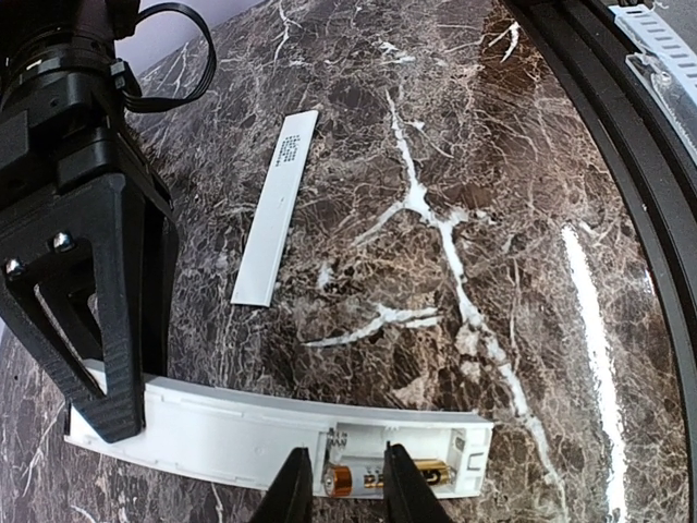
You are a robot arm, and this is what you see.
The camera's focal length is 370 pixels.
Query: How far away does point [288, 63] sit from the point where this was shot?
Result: about 0.322 m
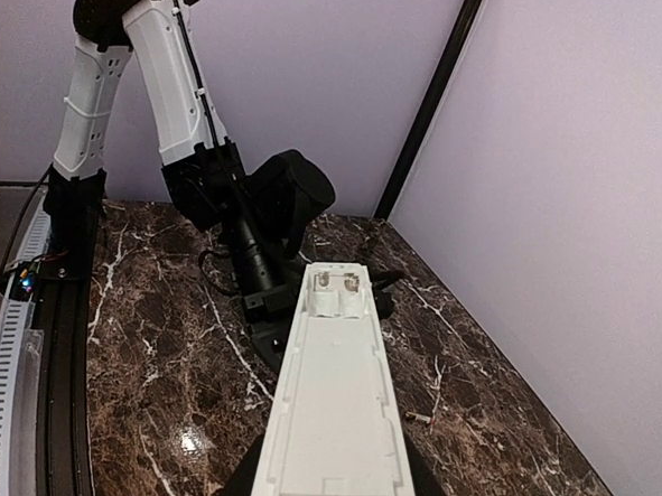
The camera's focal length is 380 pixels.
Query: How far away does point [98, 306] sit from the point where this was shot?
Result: about 0.462 m
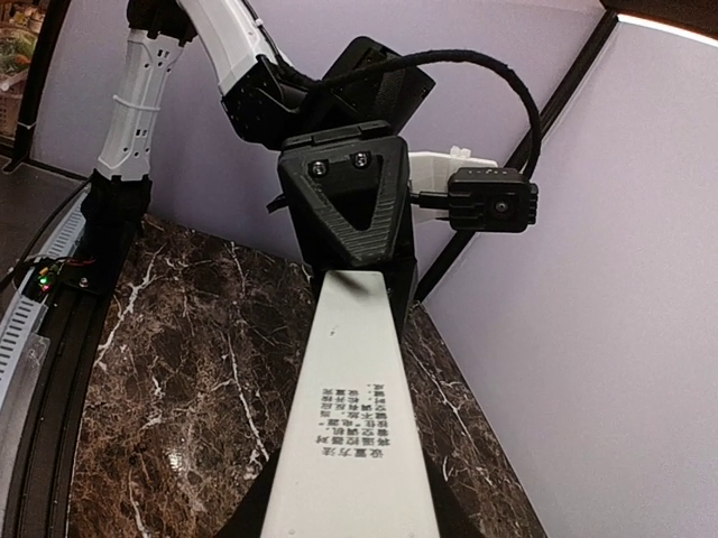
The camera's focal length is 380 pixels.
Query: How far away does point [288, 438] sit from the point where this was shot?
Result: about 0.072 m
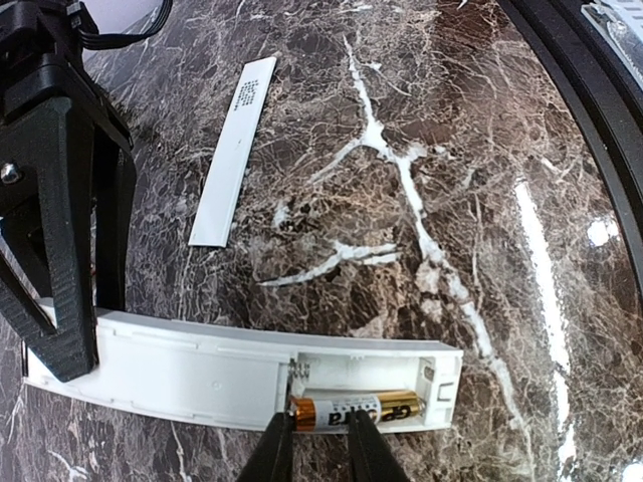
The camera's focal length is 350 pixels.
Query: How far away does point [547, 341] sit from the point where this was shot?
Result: about 0.115 m
